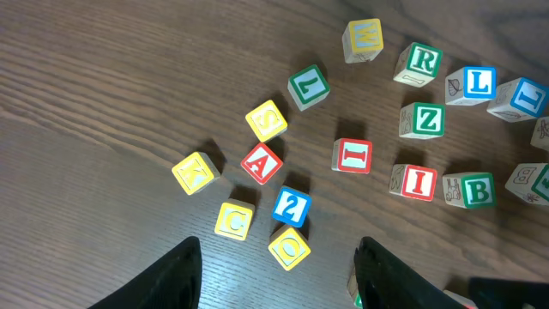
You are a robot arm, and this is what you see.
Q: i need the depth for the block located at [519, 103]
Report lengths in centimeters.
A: 25.8 cm
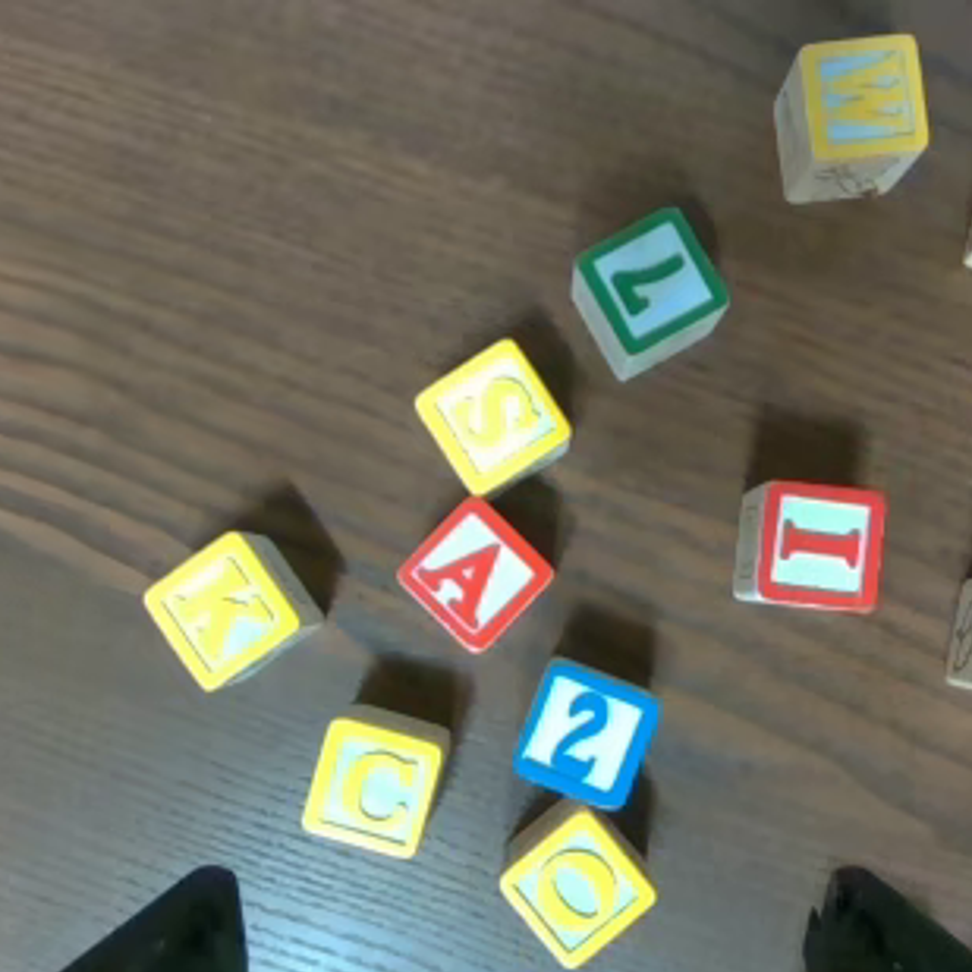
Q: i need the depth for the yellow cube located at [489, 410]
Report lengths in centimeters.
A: 25.7 cm
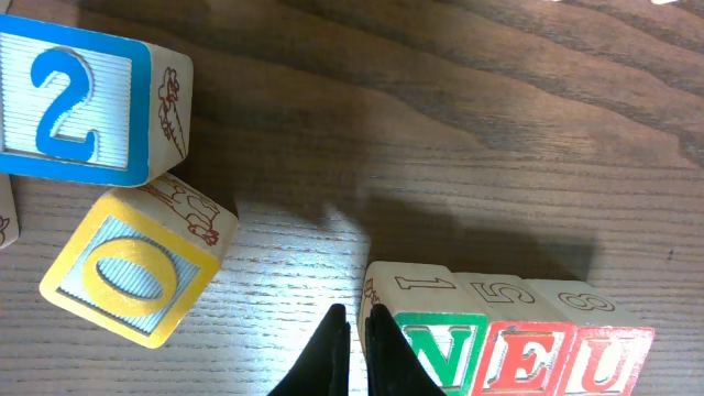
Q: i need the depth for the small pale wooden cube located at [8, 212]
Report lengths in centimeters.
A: 9.7 cm
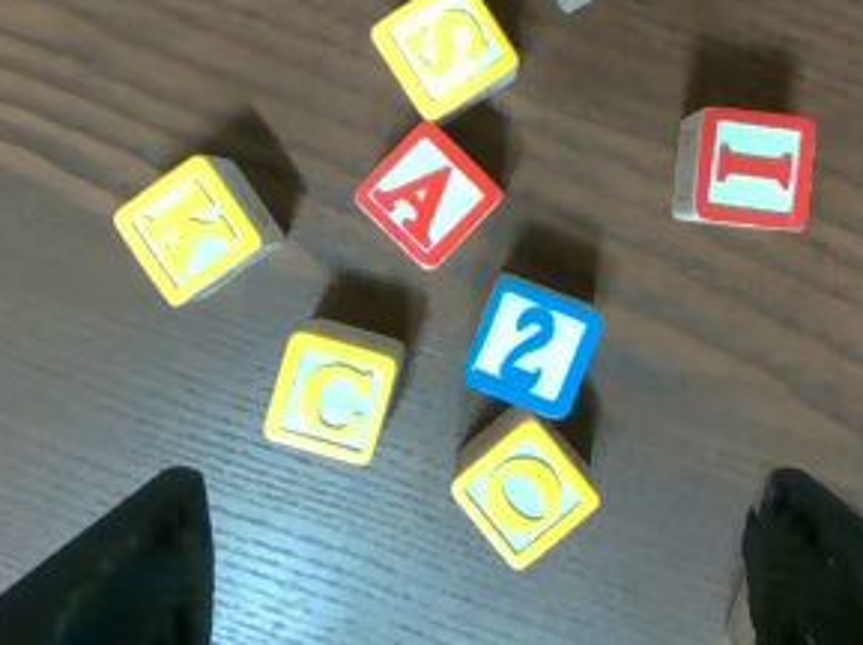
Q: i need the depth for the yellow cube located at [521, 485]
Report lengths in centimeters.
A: 25.4 cm
